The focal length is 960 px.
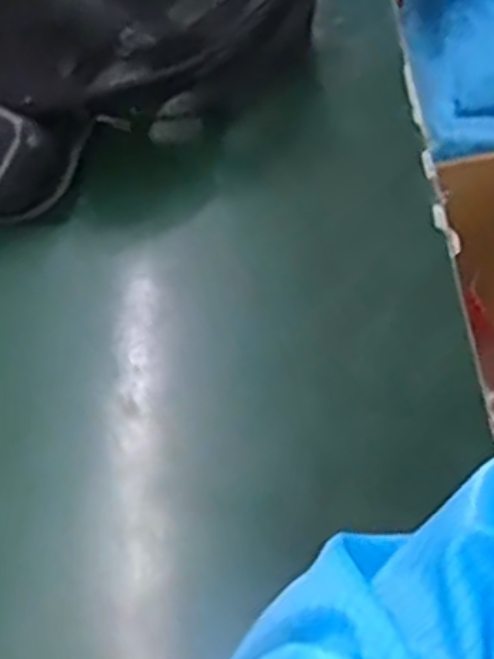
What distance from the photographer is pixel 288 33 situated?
57.7 cm

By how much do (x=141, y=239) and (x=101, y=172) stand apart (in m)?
0.042

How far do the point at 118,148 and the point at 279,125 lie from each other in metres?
0.096

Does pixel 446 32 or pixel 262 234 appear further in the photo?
pixel 446 32

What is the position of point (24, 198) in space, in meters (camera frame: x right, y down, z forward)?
(-0.113, -0.067, 0.499)

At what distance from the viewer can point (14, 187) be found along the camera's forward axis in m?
0.495

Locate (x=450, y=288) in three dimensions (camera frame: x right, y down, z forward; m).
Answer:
(0.105, -0.021, 0.493)

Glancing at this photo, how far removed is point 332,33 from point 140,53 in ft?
0.450

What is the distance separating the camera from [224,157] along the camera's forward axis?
1.842 ft

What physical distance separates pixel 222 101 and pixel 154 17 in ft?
0.266

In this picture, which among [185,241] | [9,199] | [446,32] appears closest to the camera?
[9,199]

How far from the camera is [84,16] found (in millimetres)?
567

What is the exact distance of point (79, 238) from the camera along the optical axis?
527 millimetres

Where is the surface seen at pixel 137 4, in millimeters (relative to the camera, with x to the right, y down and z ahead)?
(-67, -201, 602)

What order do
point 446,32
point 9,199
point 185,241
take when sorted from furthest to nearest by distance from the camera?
1. point 446,32
2. point 185,241
3. point 9,199

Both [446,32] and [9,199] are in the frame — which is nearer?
[9,199]

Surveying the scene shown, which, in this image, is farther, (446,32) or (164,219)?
(446,32)

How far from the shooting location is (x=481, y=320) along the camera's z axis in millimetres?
968

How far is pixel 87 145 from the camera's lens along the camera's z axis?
20.95 inches

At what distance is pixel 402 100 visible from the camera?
1.888 ft

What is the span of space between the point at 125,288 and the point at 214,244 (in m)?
0.055

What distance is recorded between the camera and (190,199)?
0.550 metres

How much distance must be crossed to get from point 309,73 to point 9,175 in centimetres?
19.4
